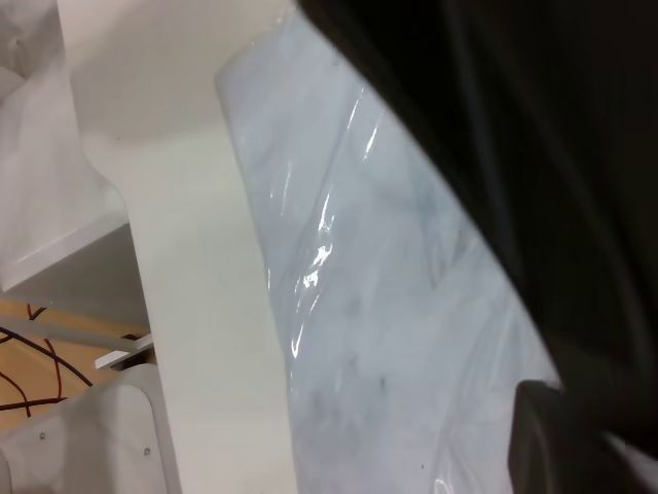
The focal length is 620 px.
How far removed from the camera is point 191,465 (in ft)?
1.068

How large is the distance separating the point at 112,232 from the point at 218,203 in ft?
1.372

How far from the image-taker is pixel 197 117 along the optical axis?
1.270 feet

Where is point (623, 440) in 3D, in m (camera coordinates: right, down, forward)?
(0.054, 0.034, 0.113)

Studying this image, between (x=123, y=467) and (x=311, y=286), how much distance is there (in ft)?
1.364

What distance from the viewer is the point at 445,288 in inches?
11.45

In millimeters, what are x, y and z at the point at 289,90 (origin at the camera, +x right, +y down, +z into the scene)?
(-19, -93, 359)

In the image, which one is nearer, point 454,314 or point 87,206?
point 454,314

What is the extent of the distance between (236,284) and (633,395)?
251 mm

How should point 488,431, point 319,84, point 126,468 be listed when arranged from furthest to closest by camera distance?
point 126,468 > point 319,84 > point 488,431

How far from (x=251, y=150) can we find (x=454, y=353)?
16.6 cm

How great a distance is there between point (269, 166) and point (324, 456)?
0.159m

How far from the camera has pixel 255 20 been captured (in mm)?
384

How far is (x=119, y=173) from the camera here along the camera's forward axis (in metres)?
0.407

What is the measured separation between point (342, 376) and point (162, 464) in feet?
1.262

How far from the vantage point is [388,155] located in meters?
0.321

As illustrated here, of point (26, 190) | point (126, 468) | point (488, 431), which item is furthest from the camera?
point (26, 190)

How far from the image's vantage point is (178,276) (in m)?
0.364

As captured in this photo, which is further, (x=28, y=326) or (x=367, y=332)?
(x=28, y=326)

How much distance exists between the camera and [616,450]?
115 mm

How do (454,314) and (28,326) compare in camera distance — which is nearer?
(454,314)

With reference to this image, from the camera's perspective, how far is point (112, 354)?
1.028 m

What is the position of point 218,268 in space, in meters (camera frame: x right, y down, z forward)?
(-0.059, 0.009, 0.352)
